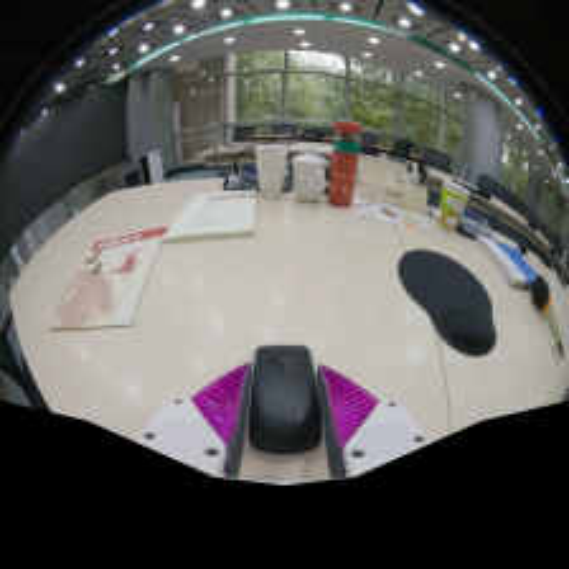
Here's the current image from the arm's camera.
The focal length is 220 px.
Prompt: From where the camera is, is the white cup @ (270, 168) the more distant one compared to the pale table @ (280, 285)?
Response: Yes

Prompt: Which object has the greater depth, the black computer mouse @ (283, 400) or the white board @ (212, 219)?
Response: The white board

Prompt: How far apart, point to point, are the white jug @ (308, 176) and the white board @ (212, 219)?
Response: 24.2 cm

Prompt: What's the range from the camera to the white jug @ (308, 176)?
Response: 47.7 cm

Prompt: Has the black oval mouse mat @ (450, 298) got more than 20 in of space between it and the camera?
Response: No

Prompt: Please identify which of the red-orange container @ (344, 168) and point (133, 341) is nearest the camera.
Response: Point (133, 341)

